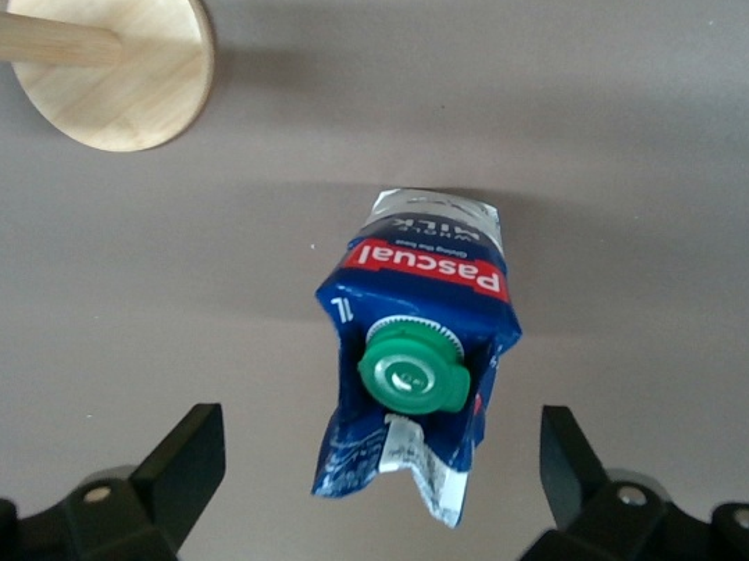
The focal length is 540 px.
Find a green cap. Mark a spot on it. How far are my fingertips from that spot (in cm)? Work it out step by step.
Where the fingertips would meet: at (381, 437), depth ~ 16.4 cm
Green cap: at (413, 370), depth ~ 16.5 cm
Ahead = object depth - fingertip depth = 16.5 - 16.4 = 0.1 cm
Right of the fingertips ~ 1.0 cm
Down from the fingertips ~ -2.1 cm
Total distance = sqrt(ahead**2 + right**2 + down**2) = sqrt(0.1**2 + 1.0**2 + (-2.1)**2) = 2.3 cm
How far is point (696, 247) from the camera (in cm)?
34.4
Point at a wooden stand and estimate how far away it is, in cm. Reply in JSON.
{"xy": [103, 34], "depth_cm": 30.6}
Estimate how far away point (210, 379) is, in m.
0.392
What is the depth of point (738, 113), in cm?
32.1
